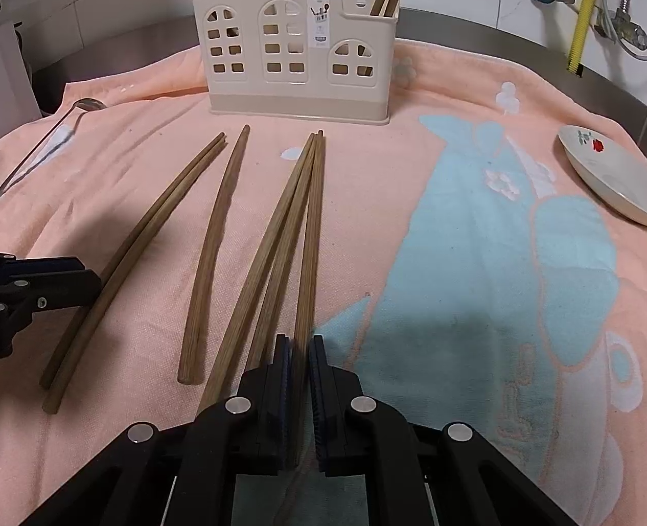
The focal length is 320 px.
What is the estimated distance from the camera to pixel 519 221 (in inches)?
7.42

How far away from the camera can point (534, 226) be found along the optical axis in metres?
0.186

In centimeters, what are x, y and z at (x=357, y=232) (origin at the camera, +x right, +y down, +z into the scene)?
(1.9, -1.7, 17.5)

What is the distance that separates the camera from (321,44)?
0.736ft

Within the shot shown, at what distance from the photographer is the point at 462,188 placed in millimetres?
211

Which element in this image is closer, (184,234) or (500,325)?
(500,325)

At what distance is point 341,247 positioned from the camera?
16.7 cm

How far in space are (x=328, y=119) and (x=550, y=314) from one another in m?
0.244

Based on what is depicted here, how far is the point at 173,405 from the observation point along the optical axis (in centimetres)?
10.6

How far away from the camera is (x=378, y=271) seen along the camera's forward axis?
0.157 metres

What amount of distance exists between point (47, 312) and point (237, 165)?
6.52 inches

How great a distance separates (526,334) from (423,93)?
1.051ft

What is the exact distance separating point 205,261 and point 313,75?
0.659 ft

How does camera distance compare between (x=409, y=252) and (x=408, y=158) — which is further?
(x=408, y=158)

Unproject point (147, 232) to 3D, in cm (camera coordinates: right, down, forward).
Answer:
(-10.7, -1.9, 17.0)

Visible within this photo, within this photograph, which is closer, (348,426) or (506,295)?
(348,426)

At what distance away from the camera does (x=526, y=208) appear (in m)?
0.200
